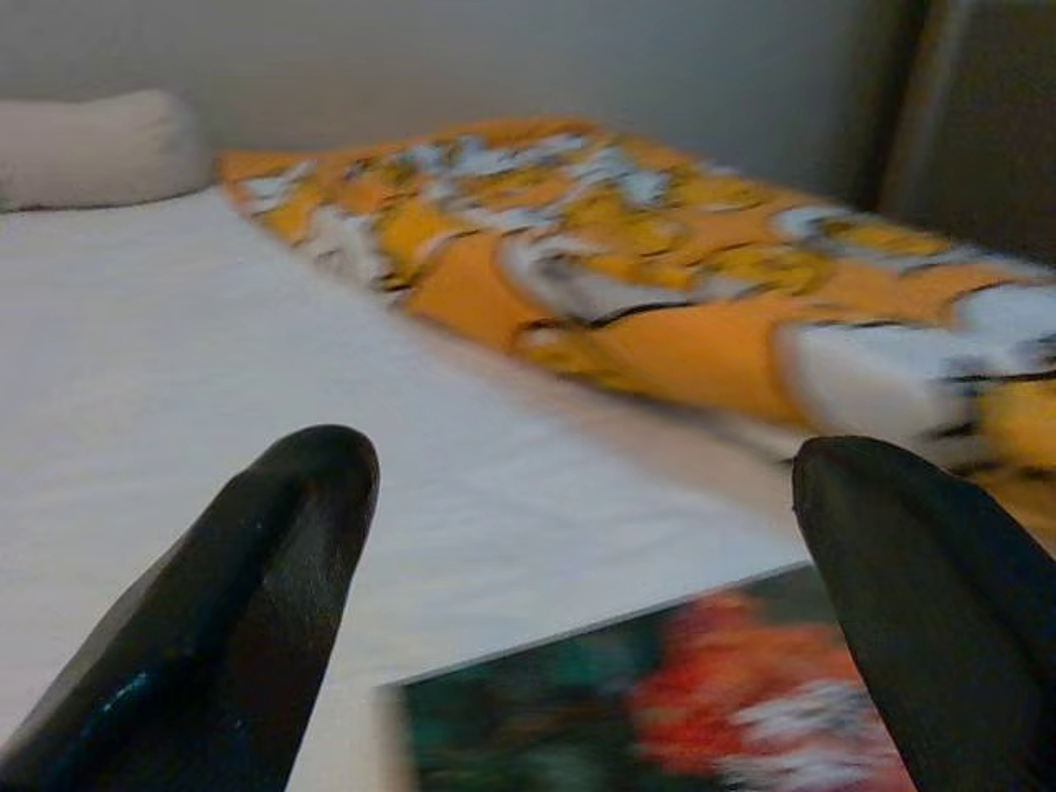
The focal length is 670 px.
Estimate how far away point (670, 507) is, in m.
0.357
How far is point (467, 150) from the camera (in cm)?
102.7
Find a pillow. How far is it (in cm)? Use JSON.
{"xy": [134, 147], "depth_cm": 87.9}
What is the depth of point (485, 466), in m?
0.395
